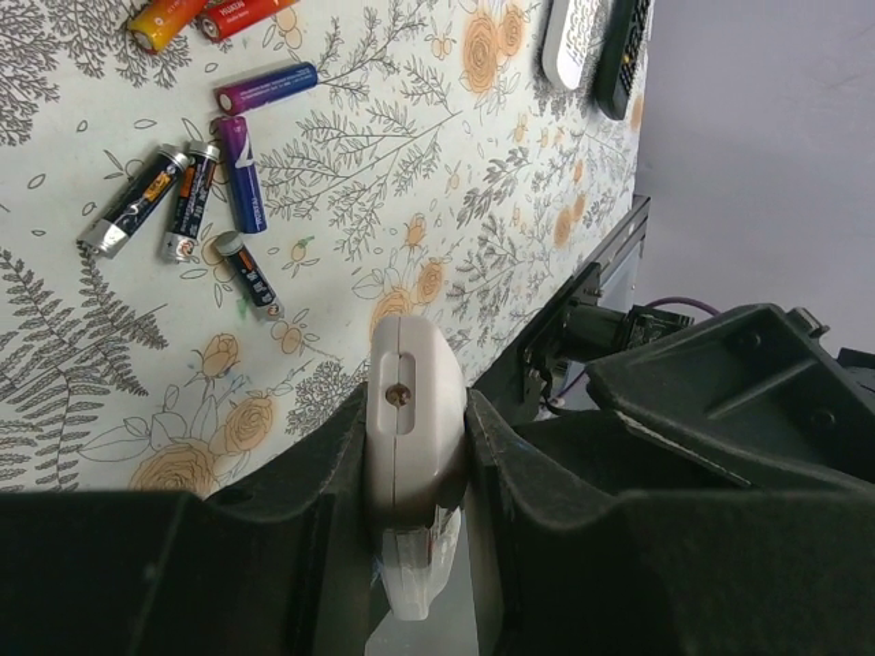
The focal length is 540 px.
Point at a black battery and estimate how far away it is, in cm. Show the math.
Pixel: (138, 201)
Edge pixels: (93, 251), (181, 150)
Size in pixels = sqrt((181 - 93)^2 + (251 - 150)^2) = 134 px
True size: about 4.3 cm
Distance = focal length * true size / size in pixels = 540 * 4.3 / 134 = 17.3 cm
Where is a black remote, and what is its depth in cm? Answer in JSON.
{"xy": [615, 74], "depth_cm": 46.3}
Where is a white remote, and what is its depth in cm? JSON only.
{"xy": [563, 55], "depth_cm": 37.2}
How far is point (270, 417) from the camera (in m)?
0.255
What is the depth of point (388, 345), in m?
0.114
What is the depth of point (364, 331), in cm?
29.8
